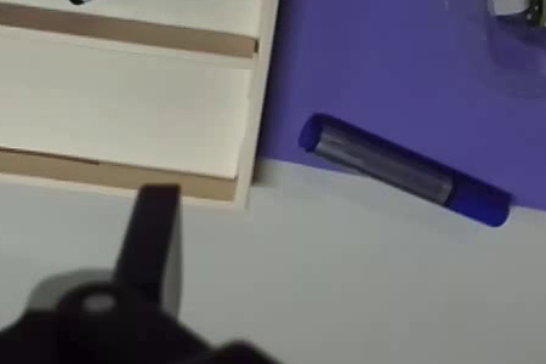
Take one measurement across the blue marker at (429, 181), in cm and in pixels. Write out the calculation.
Real span ≈ 13.1 cm
Edge pixels: (302, 127), (507, 215)
Span in pixels = √((507 − 302)² + (215 − 127)²) = 223 px
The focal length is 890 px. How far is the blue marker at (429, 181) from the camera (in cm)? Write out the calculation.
Depth = focal length × real span ÷ span in pixels = 890 × 13.1 ÷ 223 = 52.3 cm
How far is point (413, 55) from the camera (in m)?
0.484
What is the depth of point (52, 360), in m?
0.112
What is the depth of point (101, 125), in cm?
50.6
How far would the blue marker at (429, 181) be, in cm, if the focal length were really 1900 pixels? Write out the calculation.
Depth = focal length × real span ÷ span in pixels = 1900 × 13.1 ÷ 223 = 111.6 cm
